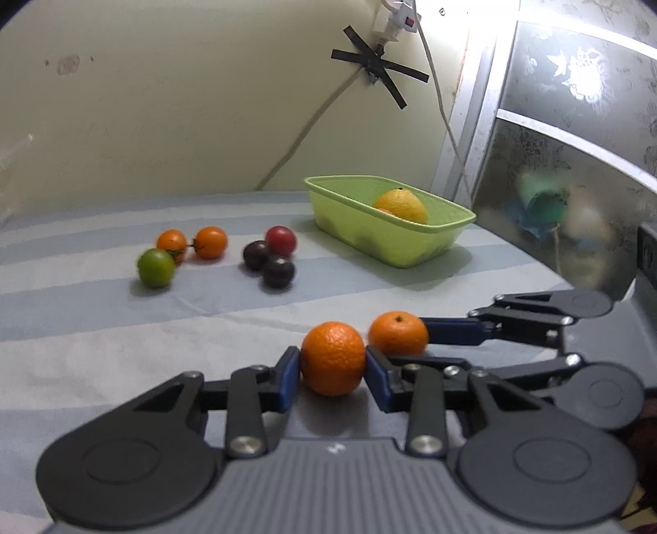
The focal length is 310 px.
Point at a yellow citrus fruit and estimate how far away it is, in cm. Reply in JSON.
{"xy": [403, 206], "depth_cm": 31.8}
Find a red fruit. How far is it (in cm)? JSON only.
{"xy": [280, 240], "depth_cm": 26.2}
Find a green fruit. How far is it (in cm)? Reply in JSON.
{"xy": [156, 268], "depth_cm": 19.1}
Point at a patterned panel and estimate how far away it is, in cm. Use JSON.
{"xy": [575, 164], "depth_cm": 43.0}
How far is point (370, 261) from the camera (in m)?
0.301
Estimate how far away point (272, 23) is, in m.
0.325
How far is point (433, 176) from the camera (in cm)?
67.8
